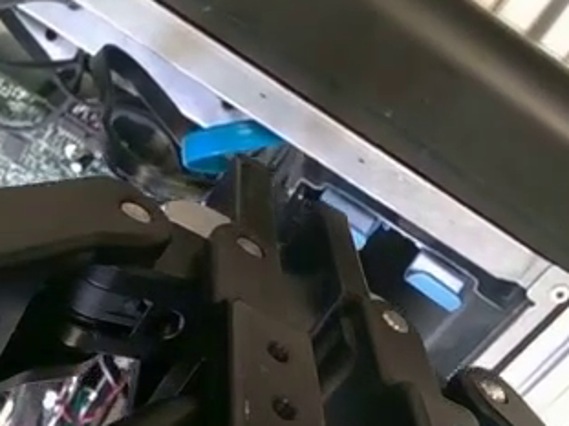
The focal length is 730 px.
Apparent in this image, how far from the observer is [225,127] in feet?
0.61

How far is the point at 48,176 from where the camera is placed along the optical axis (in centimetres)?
35.5

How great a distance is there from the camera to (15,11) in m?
0.34

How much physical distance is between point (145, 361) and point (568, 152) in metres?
0.11

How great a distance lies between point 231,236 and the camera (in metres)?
0.12

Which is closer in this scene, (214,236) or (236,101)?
(214,236)

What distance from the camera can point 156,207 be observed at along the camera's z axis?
0.377 feet

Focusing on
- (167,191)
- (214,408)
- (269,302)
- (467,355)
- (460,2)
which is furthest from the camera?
(167,191)

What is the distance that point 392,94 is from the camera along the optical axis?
6.65 inches

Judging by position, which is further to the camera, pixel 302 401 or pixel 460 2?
pixel 460 2

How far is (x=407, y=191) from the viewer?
17.9cm

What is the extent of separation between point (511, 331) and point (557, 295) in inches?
0.64

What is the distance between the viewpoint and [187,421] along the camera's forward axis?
84mm

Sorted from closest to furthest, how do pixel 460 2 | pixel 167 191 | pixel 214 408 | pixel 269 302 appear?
pixel 214 408
pixel 269 302
pixel 460 2
pixel 167 191

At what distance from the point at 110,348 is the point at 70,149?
0.26 meters

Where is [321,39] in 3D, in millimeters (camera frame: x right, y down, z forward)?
(8, -39, 166)

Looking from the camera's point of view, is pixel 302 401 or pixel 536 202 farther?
pixel 536 202

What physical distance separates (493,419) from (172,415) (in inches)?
2.13

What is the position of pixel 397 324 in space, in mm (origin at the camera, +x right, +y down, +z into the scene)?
(19, 19, 124)

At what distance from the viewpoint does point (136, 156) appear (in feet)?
1.14

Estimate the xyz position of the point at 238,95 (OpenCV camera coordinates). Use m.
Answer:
(-0.011, -0.028, 0.174)

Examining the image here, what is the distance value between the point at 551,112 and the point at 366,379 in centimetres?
9.1

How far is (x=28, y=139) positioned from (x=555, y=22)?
9.65 inches
